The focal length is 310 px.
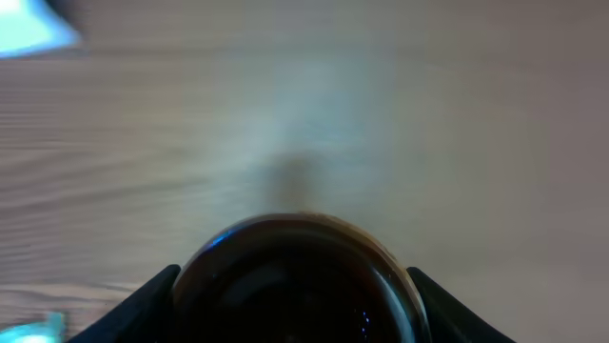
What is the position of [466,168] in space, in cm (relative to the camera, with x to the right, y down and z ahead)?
(15.0, -0.2, 27.9)

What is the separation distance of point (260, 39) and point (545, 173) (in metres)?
0.287

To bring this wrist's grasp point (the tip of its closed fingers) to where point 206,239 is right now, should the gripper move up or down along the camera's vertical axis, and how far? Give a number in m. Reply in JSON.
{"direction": "down", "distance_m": 0.028}

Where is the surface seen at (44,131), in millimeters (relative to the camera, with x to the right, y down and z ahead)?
(-230, -34, 273)

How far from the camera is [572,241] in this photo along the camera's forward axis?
0.282 metres

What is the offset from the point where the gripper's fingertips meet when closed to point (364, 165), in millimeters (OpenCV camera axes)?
(57, -39, 183)

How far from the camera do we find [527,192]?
0.921ft

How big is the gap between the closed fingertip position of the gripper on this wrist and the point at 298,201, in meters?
0.183

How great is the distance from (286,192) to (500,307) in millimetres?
224

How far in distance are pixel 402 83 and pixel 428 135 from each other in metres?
0.053

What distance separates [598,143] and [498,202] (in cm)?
10.7

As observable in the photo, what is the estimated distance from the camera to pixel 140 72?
273 millimetres

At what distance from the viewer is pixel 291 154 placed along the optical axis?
0.909 ft

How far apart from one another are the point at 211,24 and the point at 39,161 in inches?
7.75

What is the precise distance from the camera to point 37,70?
0.272 meters

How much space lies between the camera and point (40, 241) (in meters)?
0.275

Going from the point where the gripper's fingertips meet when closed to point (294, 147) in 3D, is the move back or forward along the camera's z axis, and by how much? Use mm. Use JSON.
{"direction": "forward", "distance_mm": 182}

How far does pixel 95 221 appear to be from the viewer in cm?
27.5

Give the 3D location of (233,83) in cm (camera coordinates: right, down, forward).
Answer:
(-6.1, -7.7, 27.5)

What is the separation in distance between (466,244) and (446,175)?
0.066 metres

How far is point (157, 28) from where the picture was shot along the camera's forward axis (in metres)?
0.273

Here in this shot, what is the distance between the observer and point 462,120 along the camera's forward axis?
27.9cm
